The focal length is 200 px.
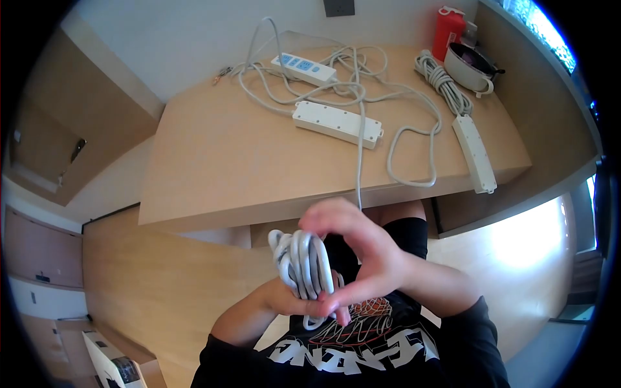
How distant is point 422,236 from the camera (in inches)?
21.04

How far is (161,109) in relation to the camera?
1.684 feet

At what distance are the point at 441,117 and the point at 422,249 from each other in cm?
38.6

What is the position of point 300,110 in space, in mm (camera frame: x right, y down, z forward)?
(-9, -193, 369)

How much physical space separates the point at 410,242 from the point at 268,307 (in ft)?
1.53

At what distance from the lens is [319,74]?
382 millimetres

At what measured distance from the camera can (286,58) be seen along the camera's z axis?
15.76 inches

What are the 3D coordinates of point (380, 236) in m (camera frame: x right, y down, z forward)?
(0.071, 0.029, 0.177)

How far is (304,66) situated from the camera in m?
0.39

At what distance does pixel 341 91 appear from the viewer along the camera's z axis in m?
0.40

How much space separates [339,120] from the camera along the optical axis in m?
0.35

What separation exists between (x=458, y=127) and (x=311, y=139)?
13.16 inches

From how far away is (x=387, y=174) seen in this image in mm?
340

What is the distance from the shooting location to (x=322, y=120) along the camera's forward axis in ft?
1.17

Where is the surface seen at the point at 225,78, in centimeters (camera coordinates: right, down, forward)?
(-24.8, -40.0, 48.9)
